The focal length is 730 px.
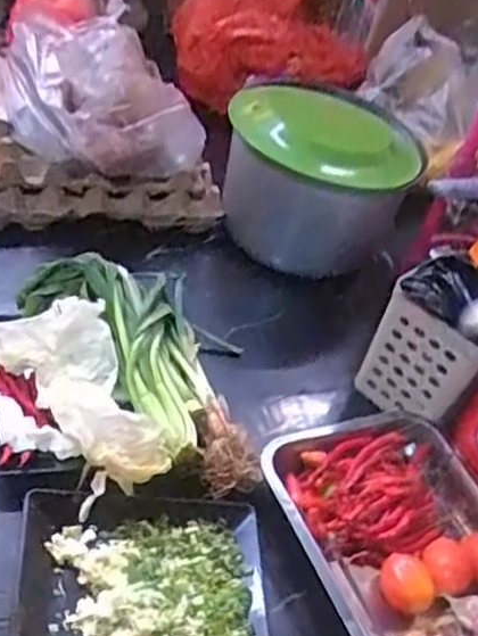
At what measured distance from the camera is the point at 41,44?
87.6cm

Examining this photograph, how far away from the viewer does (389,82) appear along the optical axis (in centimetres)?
114.2

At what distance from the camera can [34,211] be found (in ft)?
2.820

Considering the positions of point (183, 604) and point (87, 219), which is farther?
point (87, 219)

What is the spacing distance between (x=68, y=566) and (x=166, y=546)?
0.263 ft

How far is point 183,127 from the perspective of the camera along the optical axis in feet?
2.968

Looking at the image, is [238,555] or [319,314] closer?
[238,555]

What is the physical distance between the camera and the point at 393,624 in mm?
584

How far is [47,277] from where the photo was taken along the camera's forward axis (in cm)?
71.3

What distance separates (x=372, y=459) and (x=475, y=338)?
0.464 ft

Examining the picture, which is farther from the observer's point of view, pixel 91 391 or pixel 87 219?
pixel 87 219

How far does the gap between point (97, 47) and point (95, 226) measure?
18.7 centimetres

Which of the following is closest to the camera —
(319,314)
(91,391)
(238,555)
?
(238,555)

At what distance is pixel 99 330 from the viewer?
66.2cm

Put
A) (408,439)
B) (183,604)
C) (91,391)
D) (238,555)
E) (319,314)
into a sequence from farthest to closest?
(319,314), (408,439), (91,391), (238,555), (183,604)

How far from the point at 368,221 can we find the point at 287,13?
0.485 m

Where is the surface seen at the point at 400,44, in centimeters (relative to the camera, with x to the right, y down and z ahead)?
(23.2, -38.9, 116.7)

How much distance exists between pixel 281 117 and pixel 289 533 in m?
0.489

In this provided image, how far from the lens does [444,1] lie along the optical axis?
1.319m

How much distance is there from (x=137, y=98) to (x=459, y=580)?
0.615m

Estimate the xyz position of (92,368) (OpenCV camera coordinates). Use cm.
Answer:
(-13.3, 4.6, 66.2)

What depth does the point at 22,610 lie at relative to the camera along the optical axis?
521 mm

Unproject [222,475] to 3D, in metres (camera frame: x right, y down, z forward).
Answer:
(-0.014, 0.137, 0.625)
